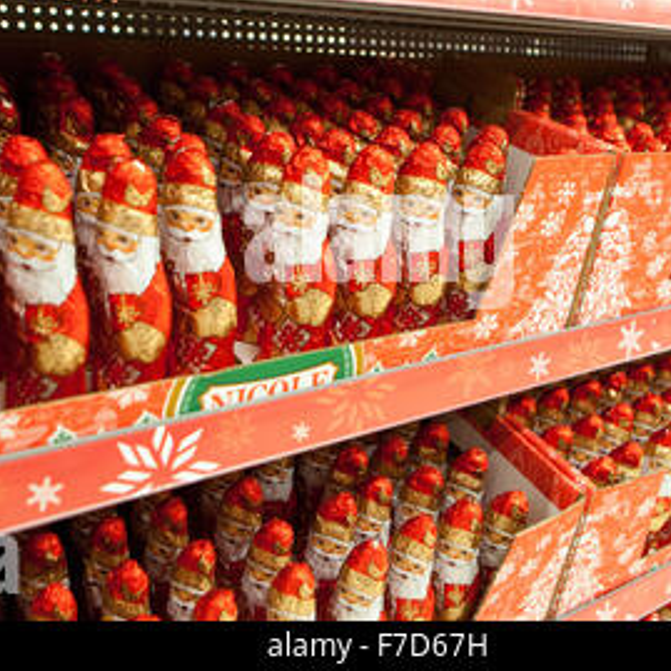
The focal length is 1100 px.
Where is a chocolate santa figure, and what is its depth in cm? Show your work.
Position in the image: (43, 290)
Endpoints: (38, 163), (48, 397)
Apparent span = sqrt((48 - 38)^2 + (397 - 163)^2) = 234 px
True span: about 13.5 cm
Distance = focal length * true span / apparent span = 1100 * 13.5 / 234 = 63.5 cm
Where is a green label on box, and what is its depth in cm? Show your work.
Position in the image: (263, 380)
Endpoints: (168, 405), (355, 360)
Apparent span = sqrt((355 - 168)^2 + (405 - 360)^2) = 192 px
True span: about 11.7 cm
Distance = focal length * true span / apparent span = 1100 * 11.7 / 192 = 67.0 cm
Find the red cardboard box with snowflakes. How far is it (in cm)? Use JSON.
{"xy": [637, 497], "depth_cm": 90.6}
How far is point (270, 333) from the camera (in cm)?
72.7
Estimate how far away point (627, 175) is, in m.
0.81
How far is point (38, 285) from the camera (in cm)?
62.9
